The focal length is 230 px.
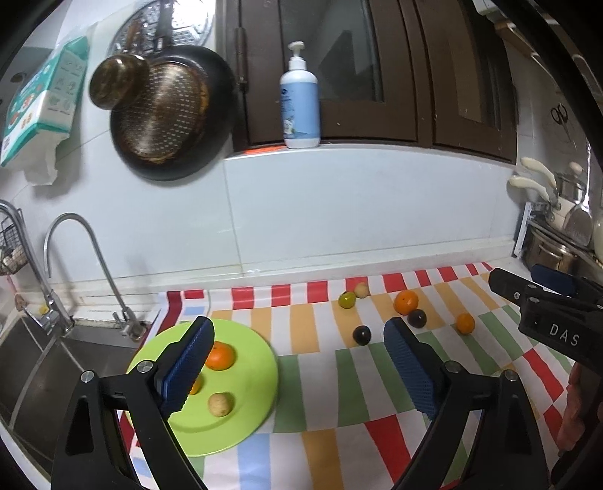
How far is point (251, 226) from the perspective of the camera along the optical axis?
1.252 feet

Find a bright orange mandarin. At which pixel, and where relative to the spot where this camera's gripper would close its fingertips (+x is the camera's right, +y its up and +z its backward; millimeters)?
(221, 356), offset (-98, -92, -133)

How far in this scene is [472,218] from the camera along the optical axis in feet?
1.358

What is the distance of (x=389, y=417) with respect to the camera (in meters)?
0.199

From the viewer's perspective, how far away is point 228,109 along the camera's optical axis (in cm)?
27.3

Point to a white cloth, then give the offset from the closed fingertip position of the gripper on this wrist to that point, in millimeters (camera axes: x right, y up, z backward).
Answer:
(320, 396), offset (27, -132, -108)

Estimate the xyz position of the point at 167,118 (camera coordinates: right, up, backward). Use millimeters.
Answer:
(-183, 192, -243)

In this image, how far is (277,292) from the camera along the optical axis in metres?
0.412

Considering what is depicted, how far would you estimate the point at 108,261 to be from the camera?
1.242 feet

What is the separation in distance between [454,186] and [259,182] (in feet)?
1.237

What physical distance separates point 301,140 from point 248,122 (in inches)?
4.48

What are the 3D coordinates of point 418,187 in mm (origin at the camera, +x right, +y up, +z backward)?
(220, 127, -372)

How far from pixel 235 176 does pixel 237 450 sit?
0.371 m

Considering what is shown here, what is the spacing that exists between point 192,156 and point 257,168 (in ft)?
0.337

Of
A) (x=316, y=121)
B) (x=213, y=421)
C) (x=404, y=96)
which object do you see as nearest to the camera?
(x=213, y=421)

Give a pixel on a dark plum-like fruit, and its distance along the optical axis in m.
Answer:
(417, 318), 0.310 m

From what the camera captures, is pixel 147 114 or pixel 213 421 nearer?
pixel 213 421

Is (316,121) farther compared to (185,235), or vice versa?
(185,235)

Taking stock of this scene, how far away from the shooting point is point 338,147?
0.349 m

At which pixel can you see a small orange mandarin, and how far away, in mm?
(466, 323), 277 mm

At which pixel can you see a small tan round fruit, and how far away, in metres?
(219, 404), 0.206 metres

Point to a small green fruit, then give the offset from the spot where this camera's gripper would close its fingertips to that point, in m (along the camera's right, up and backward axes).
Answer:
(347, 300), offset (0.080, -0.039, -0.239)

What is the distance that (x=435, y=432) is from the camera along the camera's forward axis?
0.040 metres
